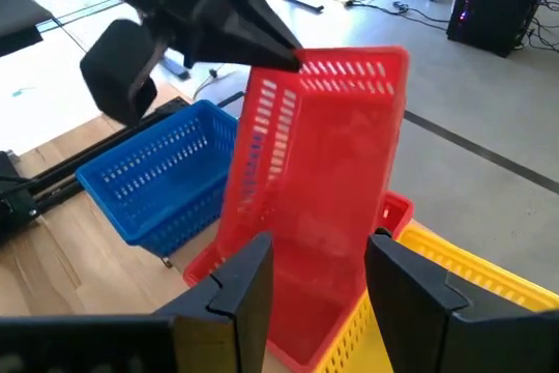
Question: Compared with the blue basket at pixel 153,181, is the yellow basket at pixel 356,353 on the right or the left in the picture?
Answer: Right.

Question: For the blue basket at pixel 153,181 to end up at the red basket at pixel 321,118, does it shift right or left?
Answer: Right.

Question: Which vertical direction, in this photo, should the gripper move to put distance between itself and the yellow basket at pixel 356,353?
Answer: Up.

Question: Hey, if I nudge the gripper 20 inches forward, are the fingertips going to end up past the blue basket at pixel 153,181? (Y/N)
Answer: Y.

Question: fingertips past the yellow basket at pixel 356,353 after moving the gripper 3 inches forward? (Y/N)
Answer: N.

